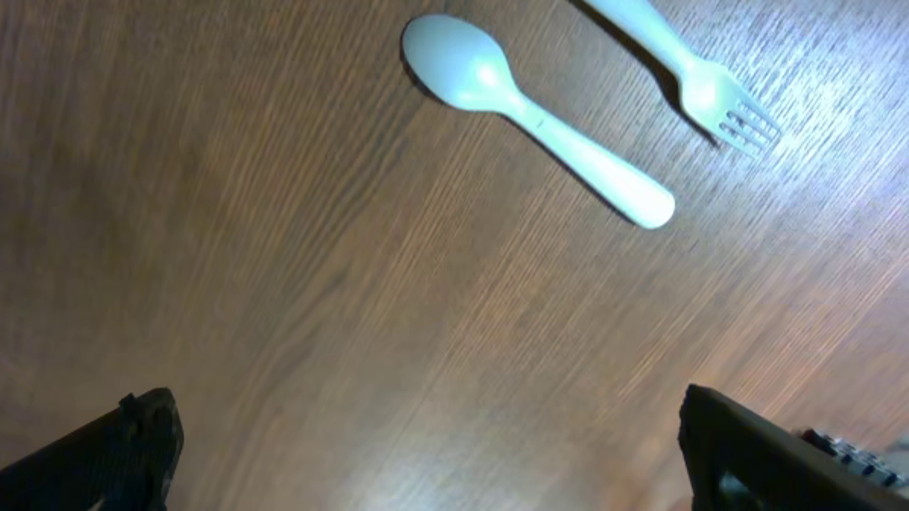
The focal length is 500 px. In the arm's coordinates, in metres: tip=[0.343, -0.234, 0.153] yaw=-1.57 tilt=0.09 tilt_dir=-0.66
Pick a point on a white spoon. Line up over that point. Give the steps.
White spoon: at (455, 55)
Going straight down, the gripper lands at: (402, 191)
Offset right in the picture ≈ 0.024 m
Offset up in the picture ≈ 0.065 m
Picture right, in the arm's axes = (cos(yaw), sin(yaw)) = (cos(-1.57), sin(-1.57)) = (0.001, -1.000)
Picture up, in the arm's axes = (-sin(yaw), cos(yaw)) = (1.000, 0.001)
Move = offset right × picture right + offset up × picture up = 0.024 × (0.001, -1.000) + 0.065 × (1.000, 0.001) = (0.065, -0.024) m
Goal = tip + move = (0.343, -0.234) + (0.065, -0.024) = (0.408, -0.258) m
Distance to move = √(0.065² + (-0.024)²) = 0.069 m
Lined up before moving (within 0.02 m)? 0.069 ≥ 0.02, so no
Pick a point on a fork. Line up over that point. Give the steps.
Fork: at (721, 107)
Going straight down, the gripper lands at: (402, 191)
Offset right in the picture ≈ 0.151 m
Offset up in the picture ≈ 0.043 m
Picture right, in the arm's axes = (cos(yaw), sin(yaw)) = (cos(-1.57), sin(-1.57)) = (0.001, -1.000)
Picture up, in the arm's axes = (-sin(yaw), cos(yaw)) = (1.000, 0.001)
Move = offset right × picture right + offset up × picture up = 0.151 × (0.001, -1.000) + 0.043 × (1.000, 0.001) = (0.043, -0.151) m
Goal = tip + move = (0.343, -0.234) + (0.043, -0.151) = (0.386, -0.385) m
Distance to move = √(0.043² + (-0.151)²) = 0.157 m
Lined up before moving (within 0.02 m)? 0.157 ≥ 0.02, so no
